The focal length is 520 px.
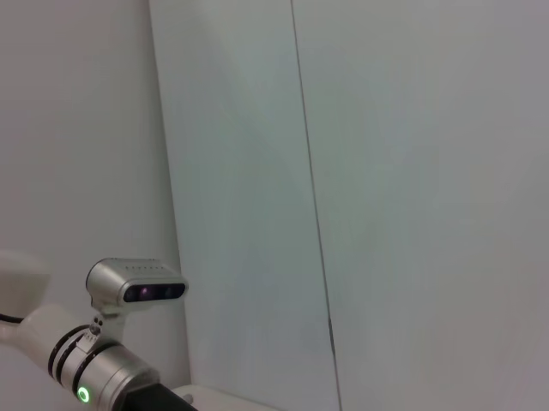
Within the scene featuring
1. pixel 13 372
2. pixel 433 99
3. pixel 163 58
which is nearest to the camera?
pixel 433 99

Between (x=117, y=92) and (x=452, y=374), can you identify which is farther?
(x=117, y=92)

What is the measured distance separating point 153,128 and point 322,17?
19.15 inches

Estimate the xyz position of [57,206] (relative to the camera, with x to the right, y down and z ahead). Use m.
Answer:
(-0.396, 0.000, 0.933)

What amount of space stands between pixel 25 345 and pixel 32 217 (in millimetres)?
443

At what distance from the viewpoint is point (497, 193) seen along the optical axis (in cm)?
56.1

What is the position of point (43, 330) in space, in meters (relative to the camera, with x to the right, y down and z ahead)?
(-0.231, 0.120, 0.511)

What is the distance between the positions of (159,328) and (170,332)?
2.6cm

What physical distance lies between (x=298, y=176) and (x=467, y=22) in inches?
12.56

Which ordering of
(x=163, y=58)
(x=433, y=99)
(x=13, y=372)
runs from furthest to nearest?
(x=163, y=58) > (x=13, y=372) > (x=433, y=99)

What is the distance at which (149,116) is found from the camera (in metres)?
1.073

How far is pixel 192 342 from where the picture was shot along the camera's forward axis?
1055 mm

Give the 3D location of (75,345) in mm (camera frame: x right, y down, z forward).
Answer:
(-194, 132, 497)

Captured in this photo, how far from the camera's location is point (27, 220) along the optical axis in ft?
2.939

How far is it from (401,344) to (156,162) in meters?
0.638

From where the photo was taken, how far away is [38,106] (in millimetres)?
927

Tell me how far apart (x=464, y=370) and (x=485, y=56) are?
35.2 cm

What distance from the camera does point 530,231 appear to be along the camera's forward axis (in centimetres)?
53.8

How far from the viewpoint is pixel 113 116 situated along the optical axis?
3.347ft

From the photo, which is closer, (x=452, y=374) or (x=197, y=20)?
(x=452, y=374)

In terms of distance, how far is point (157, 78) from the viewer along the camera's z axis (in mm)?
1091

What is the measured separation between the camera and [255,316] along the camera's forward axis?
0.893 metres
